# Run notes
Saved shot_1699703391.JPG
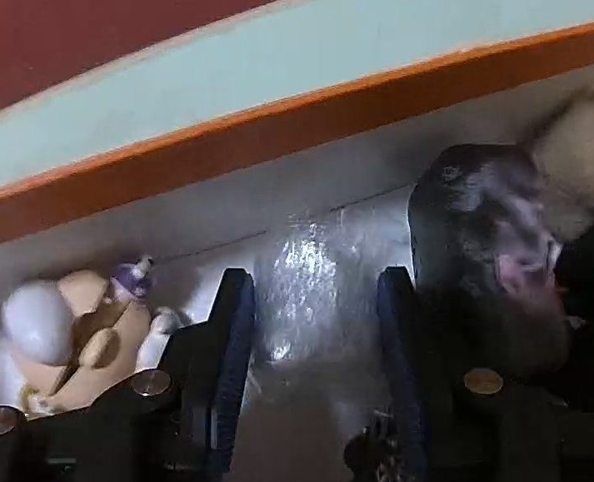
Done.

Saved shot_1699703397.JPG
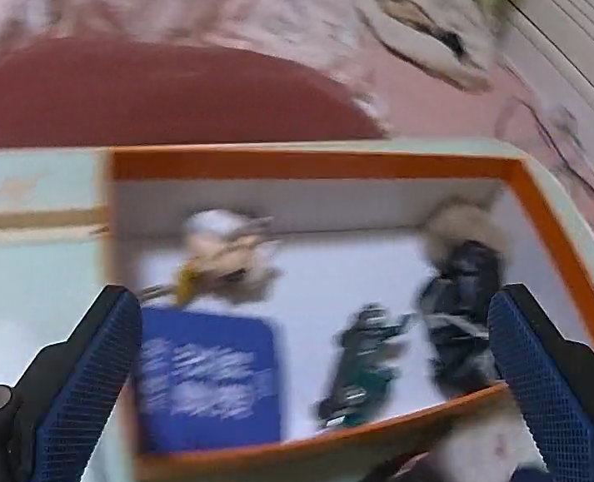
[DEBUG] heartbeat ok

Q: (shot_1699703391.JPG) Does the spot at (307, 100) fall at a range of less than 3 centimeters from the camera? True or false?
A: False
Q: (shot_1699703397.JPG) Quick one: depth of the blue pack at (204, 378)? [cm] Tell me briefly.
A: 20.1 centimeters, roughly.
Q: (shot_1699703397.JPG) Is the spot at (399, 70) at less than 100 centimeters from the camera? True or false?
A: True
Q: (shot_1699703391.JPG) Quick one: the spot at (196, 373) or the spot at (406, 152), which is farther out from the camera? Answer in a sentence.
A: It's the spot at (406, 152).
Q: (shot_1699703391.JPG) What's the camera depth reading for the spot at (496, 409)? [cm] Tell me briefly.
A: Somewhere near 7.3 centimeters.
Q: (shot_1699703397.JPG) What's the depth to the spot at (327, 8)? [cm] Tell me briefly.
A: 81.7 centimeters from the camera.
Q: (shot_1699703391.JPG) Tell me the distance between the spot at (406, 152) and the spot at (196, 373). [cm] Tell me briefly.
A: About 6.5 centimeters apart.
